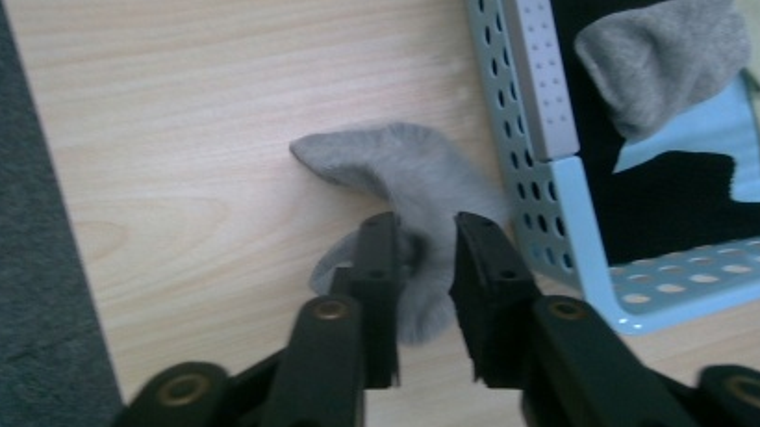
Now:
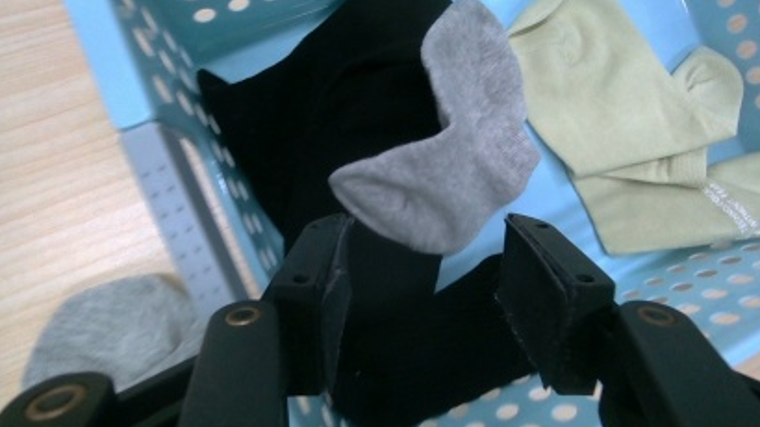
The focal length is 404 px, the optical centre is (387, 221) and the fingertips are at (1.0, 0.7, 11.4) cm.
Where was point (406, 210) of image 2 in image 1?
[646, 69]
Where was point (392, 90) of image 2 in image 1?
out of view
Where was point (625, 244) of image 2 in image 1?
out of view
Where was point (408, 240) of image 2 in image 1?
[631, 103]
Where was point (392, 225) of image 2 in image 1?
[625, 84]
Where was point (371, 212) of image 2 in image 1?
[614, 67]
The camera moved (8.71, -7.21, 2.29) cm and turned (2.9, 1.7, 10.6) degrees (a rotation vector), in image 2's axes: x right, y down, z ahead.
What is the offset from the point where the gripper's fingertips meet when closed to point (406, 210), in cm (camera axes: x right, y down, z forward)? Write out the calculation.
Match in image 1: (646, 69)
Lens distortion: small
Without the rotation = (646, 69) rotated by (-2.9, -1.7, -10.6) degrees = (595, 52)
Disparity in x = 595 - 406 = 189 px
Pixels from centre = 595 - 387 = 208 px
Depth = (focal length × move right - pixels from centre × move ahead) / disparity = (404 × 8.71 - 208 × 2.29) / 189 = (3518.84 - 476.32) / 189 = 3042.52 / 189 = 16.1 cm
Right of the camera = (x - centre x) × depth / focal length = (406 - 387) × 16.1 / 404 = 0.8 cm
Down from the camera = (y - centre y) × depth / focal length = (210 - 221) × 16.1 / 404 = -0.4 cm
Offset = (right, down, depth) - fingertips = (0.8, -0.4, 16.1) - (1.0, 0.7, 11.4) = (-0.2, -1.1, 4.7) cm
If I closed now, would that point be between the fingertips? no
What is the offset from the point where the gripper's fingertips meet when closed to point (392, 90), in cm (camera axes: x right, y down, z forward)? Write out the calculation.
Match in image 1: out of view, so can't triangulate
Depth ≈ 18.3 cm
Right of the camera = (x - centre x) × depth / focal length = (392 - 387) × 18.3 / 404 = 0.2 cm
Down from the camera = (y - centre y) × depth / focal length = (90 - 221) × 18.3 / 404 = -5.9 cm
Offset = (right, down, depth) - fingertips = (0.2, -5.9, 18.3) - (1.0, 0.7, 11.4) = (-0.8, -6.6, 6.9) cm
If I closed now, would that point be between the fingertips? no
